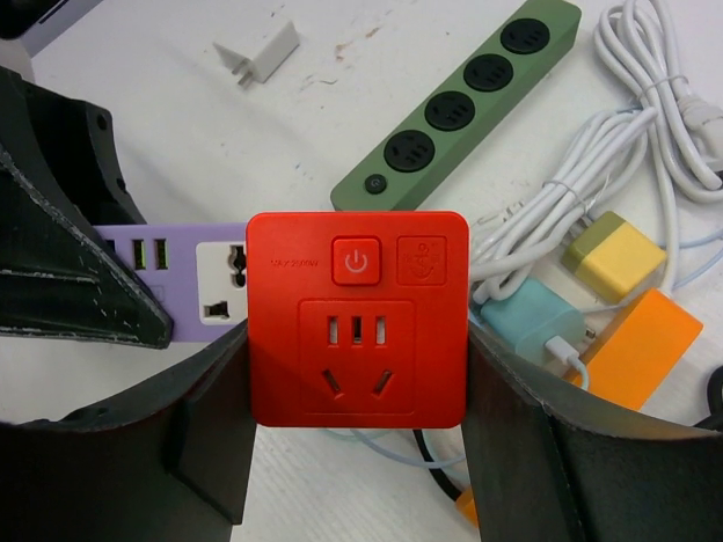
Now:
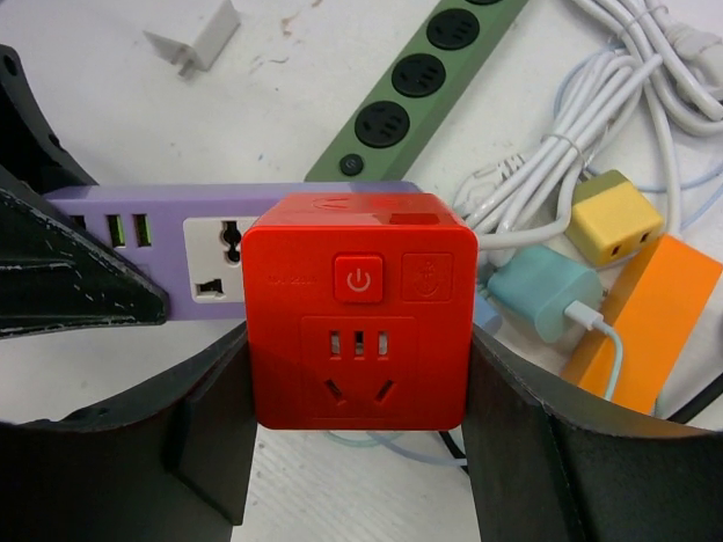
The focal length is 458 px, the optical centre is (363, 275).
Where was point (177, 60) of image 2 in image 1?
[238, 71]
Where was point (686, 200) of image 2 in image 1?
[685, 259]
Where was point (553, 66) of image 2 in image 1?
[578, 118]
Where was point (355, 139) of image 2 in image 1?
[382, 161]
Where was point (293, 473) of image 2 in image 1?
[279, 454]
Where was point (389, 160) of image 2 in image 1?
[411, 184]
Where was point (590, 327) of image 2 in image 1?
[565, 361]
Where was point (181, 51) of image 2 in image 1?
[242, 63]
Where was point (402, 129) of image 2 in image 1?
[427, 157]
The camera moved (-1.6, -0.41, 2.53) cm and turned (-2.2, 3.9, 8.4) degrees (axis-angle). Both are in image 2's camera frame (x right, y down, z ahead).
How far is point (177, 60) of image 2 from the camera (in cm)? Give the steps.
Same point in image 1: (238, 71)
Lens distortion: small
Without the rotation = (238, 71) rotated by (2.2, -3.9, -8.4) degrees = (170, 68)
Shift in y = 68 − 60 = 8 px, too small to triangulate
Depth ≈ 36.1 cm
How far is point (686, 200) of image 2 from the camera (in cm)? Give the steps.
Same point in image 1: (685, 259)
Lens distortion: small
Without the rotation = (685, 259) rotated by (2.2, -3.9, -8.4) degrees = (635, 200)
Shift in x = 635 − 686 = -51 px
Pixels from centre = 635 − 363 = 272 px
Depth = (focal length × move right − pixels from centre × move ahead) / shift = (458 × (-1.6) − 272 × 2.53) / (-51) = (-732.8 − 688.16) / (-51) = -1420.96 / (-51) = 27.9 cm
